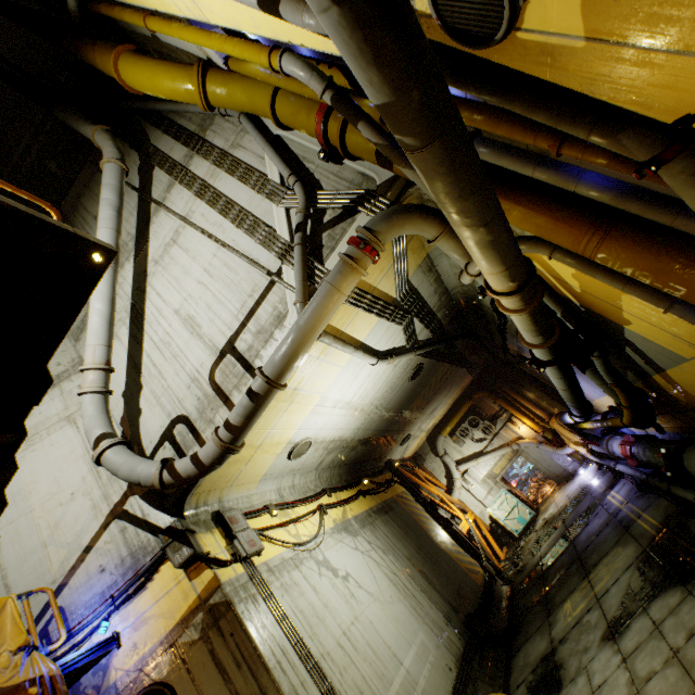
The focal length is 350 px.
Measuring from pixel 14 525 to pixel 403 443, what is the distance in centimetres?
1522

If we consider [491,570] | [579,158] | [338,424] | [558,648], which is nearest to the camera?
[579,158]

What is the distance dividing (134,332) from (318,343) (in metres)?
5.31

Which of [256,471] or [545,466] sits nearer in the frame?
[256,471]

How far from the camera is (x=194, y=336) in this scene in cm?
810

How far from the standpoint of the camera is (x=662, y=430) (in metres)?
10.4

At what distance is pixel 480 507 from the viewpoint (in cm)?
2069

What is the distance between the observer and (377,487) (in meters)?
14.8

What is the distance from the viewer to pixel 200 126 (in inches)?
386

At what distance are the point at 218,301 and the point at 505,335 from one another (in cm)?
1046

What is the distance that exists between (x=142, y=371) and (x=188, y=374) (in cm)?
165

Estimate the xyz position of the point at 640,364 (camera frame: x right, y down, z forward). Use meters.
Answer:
(6.03, 0.35, 7.16)

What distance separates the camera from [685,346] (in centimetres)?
536

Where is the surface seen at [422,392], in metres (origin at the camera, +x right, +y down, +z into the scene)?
(3.40, 2.03, 15.66)

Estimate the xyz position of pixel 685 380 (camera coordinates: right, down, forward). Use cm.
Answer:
(626, 61, 643)

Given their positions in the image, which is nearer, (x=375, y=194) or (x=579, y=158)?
(x=579, y=158)

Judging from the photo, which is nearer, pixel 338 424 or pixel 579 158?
pixel 579 158

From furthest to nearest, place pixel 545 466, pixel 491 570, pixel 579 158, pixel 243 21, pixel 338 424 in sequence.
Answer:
pixel 545 466 > pixel 491 570 > pixel 338 424 > pixel 243 21 > pixel 579 158

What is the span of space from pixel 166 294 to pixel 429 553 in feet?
40.5

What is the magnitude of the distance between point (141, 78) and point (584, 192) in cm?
942

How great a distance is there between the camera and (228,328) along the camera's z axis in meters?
7.66

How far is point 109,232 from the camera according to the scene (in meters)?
8.52

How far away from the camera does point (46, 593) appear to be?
6484 millimetres
